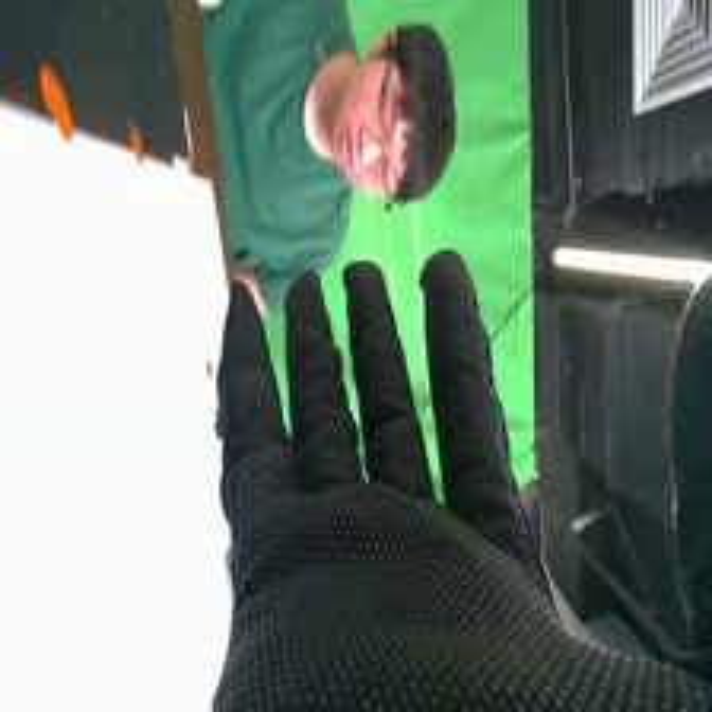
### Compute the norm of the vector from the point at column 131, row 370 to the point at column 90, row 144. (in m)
0.081 m

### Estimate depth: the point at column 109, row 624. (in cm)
19.1 cm

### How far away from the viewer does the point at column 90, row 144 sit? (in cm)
21.5 cm

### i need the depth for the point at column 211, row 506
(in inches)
13.8 in

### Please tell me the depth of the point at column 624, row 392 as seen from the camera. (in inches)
88.3 in

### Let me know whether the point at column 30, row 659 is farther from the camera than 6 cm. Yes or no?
yes

